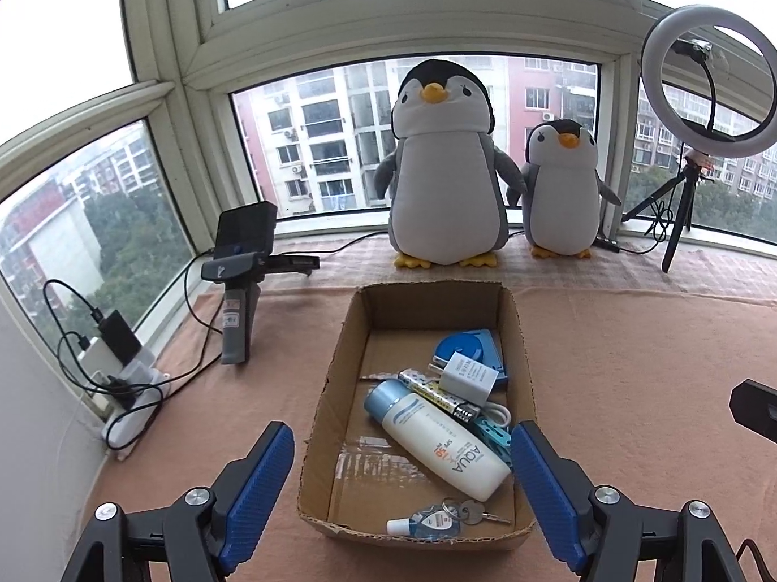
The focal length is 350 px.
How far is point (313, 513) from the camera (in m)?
0.234
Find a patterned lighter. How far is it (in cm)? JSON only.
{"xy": [438, 392], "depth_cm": 31.3}
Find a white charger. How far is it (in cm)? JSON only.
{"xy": [469, 378], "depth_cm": 30.3}
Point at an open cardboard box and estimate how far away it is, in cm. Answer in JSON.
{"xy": [319, 409], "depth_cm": 27.6}
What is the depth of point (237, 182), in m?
0.559
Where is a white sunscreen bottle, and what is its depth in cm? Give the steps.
Pixel: (438, 437)
Endpoints: (418, 460), (451, 418)
Apparent size = √((451 − 418)² + (460 − 418)²) = 53 px
Actual size ≈ 4.5 cm
Depth = focal length × actual size / apparent size = 350 × 4.5 / 53 = 29.7 cm
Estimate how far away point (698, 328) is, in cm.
36.0
